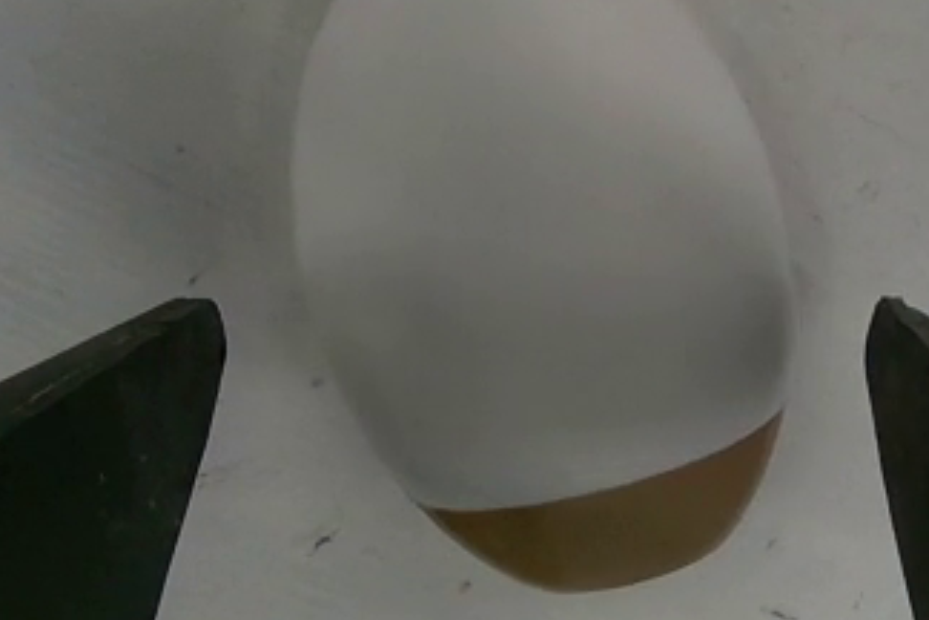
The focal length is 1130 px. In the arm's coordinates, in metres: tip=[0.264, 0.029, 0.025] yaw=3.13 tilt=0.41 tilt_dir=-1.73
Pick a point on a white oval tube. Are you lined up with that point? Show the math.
White oval tube: at (531, 274)
Spot straight below the gripper: (540, 302)
Gap right in the image ≈ -0.001 m
Gap up in the image ≈ 0.004 m
Image right, in the arm's axes = (cos(yaw), sin(yaw)) = (cos(3.13), sin(3.13)) = (-1.000, 0.012)
Image up, in the arm's axes = (-sin(yaw), cos(yaw)) = (-0.012, -1.000)
Move = gap right × image right + gap up × image up = -0.001 × (-1.000, 0.012) + 0.004 × (-0.012, -1.000) = (0.001, -0.004) m
New position = tip + move = (0.264, 0.029) + (0.001, -0.004) = (0.265, 0.025) m
Distance to move = √(0.001² + (-0.004)²) = 0.004 m
Lined up (within 0.02 m)? 0.004 < 0.02, so yes
